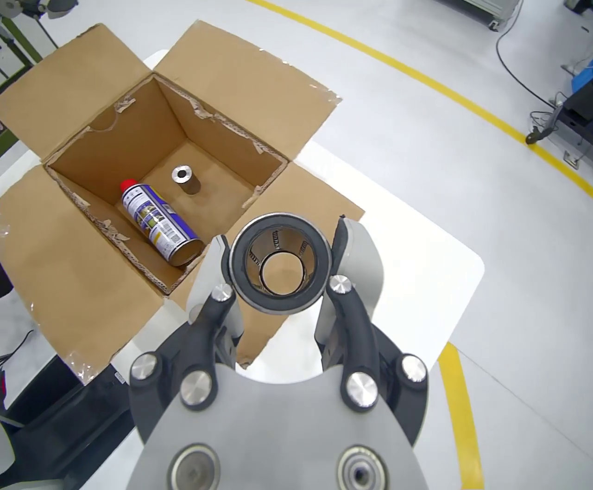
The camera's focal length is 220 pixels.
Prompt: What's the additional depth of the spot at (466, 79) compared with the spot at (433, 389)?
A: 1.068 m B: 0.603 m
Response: B

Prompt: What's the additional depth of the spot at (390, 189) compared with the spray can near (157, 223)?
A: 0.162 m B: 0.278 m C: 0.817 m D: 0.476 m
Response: C

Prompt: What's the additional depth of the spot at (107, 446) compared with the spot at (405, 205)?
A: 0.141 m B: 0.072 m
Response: B

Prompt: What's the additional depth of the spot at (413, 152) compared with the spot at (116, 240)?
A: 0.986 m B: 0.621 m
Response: A

